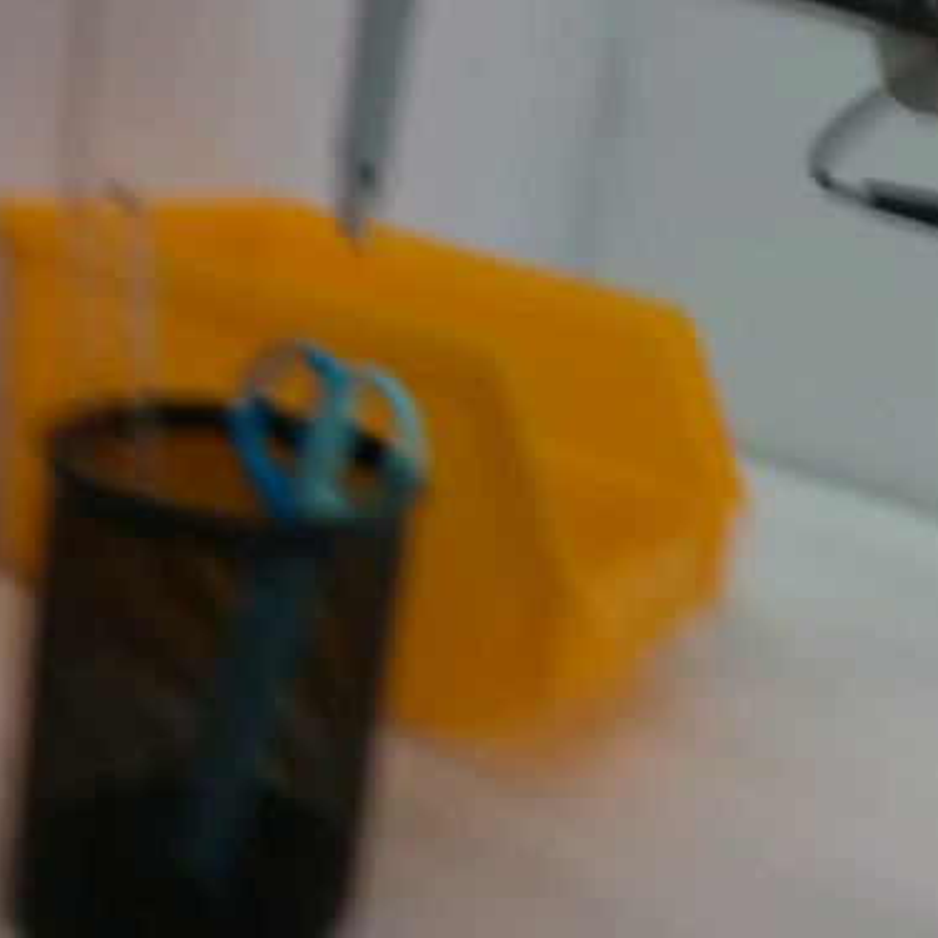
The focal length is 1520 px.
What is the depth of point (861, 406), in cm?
82.8
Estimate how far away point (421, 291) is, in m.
0.565
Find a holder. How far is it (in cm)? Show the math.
Location: (196, 689)
Opposite edges: (37, 663), (378, 692)
Size in the image = sqrt((378 - 37)^2 + (692 - 663)^2) = 342 px
Real size ≈ 7.0 cm
Depth = focal length * real size / size in the image = 1520 * 7.0 / 342 = 31.1 cm
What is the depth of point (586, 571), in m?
0.431
